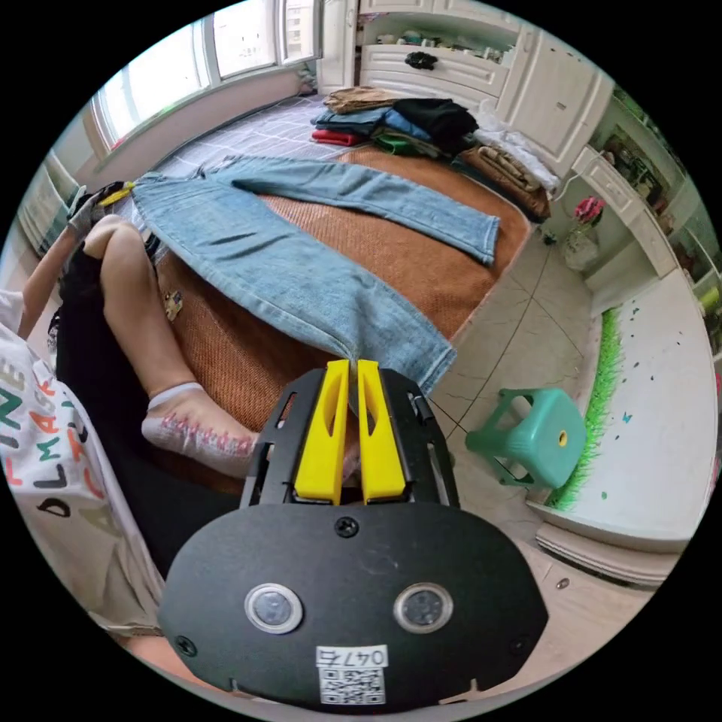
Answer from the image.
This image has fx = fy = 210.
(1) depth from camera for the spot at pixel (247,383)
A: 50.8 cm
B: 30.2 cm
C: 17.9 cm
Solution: B
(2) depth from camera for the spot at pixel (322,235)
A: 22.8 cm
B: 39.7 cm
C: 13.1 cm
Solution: B
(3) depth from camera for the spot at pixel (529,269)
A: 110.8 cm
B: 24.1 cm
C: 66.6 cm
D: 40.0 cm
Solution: A
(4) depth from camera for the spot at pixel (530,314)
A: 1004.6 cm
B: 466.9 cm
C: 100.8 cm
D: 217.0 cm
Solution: C
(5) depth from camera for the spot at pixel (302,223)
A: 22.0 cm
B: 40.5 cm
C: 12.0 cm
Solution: B
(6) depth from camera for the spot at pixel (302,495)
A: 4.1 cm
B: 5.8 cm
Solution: B
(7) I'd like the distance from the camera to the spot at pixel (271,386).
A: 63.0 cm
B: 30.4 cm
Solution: B
